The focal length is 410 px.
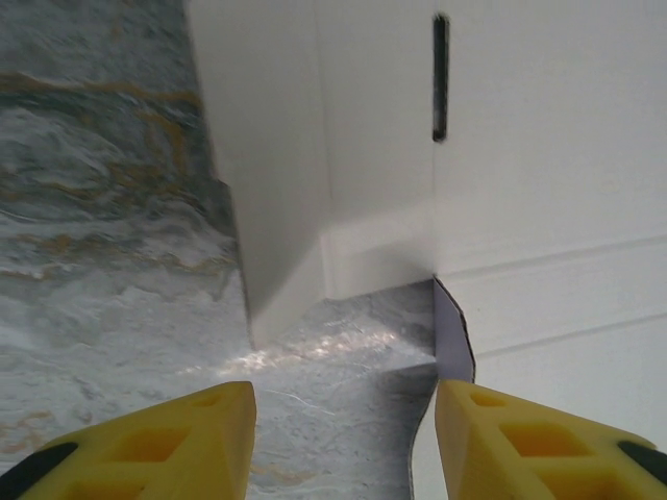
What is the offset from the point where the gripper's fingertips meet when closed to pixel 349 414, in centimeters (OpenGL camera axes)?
(0.3, -3.3, -7.6)

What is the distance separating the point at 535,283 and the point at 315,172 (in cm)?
10.5

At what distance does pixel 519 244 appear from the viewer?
0.166 meters

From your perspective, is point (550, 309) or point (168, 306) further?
point (550, 309)

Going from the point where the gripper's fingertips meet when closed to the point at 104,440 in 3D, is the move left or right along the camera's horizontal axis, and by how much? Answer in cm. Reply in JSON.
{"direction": "left", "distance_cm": 3.9}

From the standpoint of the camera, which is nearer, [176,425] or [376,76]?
[176,425]

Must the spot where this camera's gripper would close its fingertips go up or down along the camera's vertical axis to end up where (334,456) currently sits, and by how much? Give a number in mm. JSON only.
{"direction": "down", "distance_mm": 52}

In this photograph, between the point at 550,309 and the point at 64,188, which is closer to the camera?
the point at 64,188

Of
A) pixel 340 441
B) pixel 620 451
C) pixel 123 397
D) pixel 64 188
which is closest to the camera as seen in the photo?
pixel 620 451

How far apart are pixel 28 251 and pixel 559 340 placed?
208mm

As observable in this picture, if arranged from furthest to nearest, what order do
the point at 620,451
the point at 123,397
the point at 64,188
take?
the point at 123,397 → the point at 64,188 → the point at 620,451

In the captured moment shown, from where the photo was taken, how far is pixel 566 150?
16.0 centimetres

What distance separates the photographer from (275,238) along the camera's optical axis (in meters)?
0.143

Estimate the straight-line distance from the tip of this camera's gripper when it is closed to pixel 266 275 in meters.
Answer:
0.065

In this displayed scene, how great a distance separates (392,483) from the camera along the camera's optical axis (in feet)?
0.602

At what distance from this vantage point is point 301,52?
0.129 m

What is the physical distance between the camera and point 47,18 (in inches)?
4.44

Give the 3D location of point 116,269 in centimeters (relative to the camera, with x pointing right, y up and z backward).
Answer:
(-7.3, -0.6, -13.4)

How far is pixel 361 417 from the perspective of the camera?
0.558 ft

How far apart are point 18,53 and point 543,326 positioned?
0.693 feet

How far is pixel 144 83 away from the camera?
0.400ft

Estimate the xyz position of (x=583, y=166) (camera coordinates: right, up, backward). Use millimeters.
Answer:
(98, 34, -163)

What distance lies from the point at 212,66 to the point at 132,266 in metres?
0.069

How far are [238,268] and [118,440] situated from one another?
0.081m

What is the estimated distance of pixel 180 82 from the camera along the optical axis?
12.4cm

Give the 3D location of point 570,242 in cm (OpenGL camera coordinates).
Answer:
(9.8, 0.4, -17.1)
